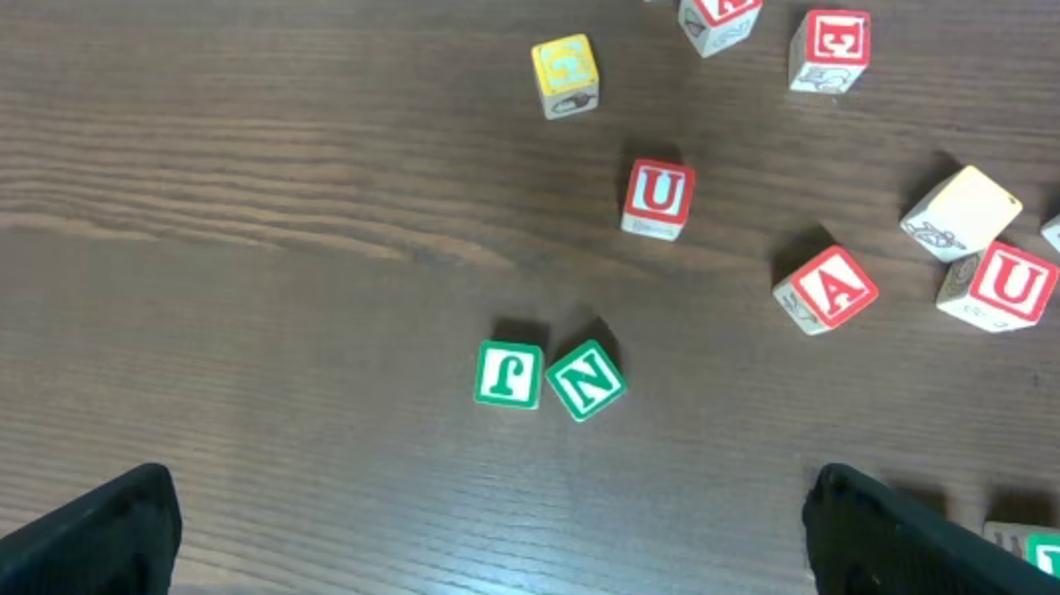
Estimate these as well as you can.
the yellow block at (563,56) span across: 29mm
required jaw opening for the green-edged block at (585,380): 29mm
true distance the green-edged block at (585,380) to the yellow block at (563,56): 169mm
